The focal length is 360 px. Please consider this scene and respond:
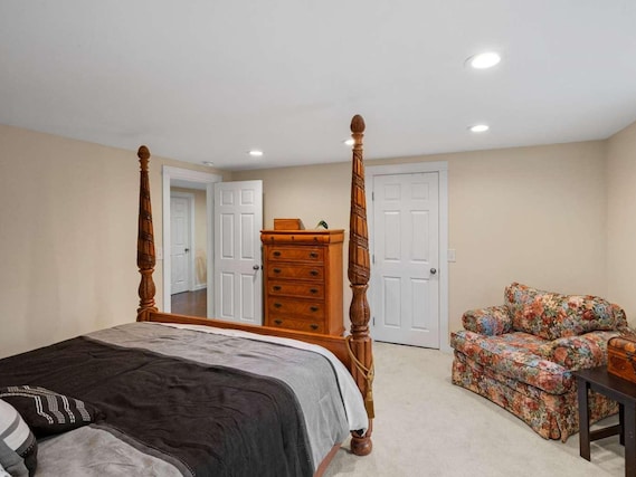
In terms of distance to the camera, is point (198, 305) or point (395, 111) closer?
point (395, 111)

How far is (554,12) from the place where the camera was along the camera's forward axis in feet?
4.26

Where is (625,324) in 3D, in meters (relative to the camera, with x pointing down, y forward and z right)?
(0.65, 2.60, 2.33)

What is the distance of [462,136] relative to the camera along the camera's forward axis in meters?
3.14

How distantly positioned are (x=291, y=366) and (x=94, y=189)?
2775 mm

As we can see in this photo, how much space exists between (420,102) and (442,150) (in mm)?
1580

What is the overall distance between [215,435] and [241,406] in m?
0.17

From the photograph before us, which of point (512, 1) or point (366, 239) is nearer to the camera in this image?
point (512, 1)

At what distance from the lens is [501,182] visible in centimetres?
362

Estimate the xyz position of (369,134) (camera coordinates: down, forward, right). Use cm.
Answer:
(-90, 307, 45)

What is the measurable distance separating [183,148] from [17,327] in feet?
6.68

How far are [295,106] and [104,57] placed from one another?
108 centimetres

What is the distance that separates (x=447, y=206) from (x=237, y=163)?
2581 millimetres

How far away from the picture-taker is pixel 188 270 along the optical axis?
766 cm

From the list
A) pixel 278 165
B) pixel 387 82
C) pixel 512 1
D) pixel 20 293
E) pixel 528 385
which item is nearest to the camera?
pixel 512 1

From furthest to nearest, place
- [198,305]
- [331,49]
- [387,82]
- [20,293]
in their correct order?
[198,305] > [20,293] > [387,82] > [331,49]

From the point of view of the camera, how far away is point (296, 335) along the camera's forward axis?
229 centimetres

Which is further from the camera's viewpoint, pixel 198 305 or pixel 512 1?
pixel 198 305

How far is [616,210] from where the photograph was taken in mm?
3007

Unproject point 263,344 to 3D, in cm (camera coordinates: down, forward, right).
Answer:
(62, 209, -32)

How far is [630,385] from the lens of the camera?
1.95 m

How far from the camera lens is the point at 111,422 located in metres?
1.31

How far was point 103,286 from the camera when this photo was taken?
348cm
